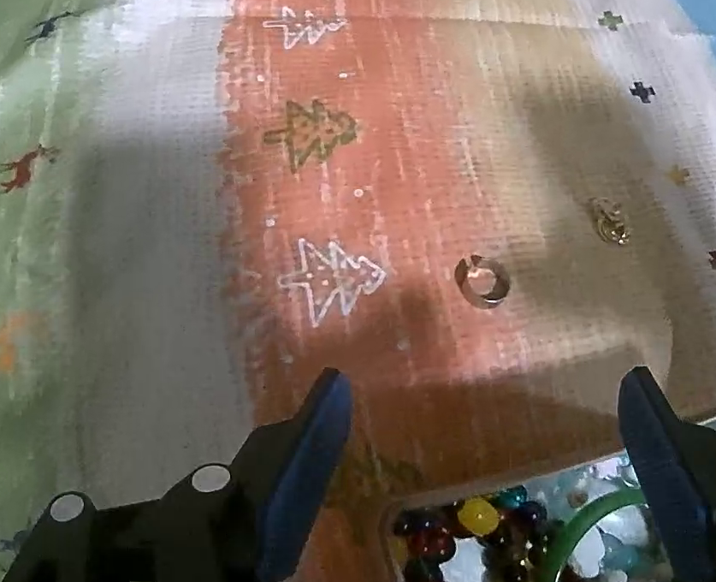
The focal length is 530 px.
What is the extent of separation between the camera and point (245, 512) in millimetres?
80

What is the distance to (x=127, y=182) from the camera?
0.694ft

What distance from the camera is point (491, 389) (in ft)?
0.657

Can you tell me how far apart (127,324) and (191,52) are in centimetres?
13.6

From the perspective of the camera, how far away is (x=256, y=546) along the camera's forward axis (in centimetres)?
7.4

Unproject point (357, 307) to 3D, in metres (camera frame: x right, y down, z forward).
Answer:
(0.000, 0.006, 0.204)

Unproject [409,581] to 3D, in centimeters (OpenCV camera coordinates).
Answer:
(1.3, 10.1, 16.4)

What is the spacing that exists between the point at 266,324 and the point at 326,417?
0.309 ft

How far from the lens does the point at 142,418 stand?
18.0cm

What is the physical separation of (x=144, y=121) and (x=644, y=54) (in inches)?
11.47

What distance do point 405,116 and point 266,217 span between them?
0.082m

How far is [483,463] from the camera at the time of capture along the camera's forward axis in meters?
0.191

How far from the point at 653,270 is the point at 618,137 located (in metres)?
0.079

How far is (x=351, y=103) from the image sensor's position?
0.774 ft

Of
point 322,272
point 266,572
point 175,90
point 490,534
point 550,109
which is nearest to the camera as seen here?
point 266,572

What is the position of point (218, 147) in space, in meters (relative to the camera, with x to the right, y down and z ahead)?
(-0.064, -0.061, 0.222)

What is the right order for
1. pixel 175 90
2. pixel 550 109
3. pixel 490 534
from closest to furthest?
pixel 490 534
pixel 175 90
pixel 550 109

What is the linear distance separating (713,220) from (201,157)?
0.262 meters

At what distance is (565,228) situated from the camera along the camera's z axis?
0.227m

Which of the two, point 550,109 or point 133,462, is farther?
point 550,109

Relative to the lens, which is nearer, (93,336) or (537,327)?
(93,336)

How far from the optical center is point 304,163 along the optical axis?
0.223 meters

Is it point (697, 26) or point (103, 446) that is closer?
point (103, 446)
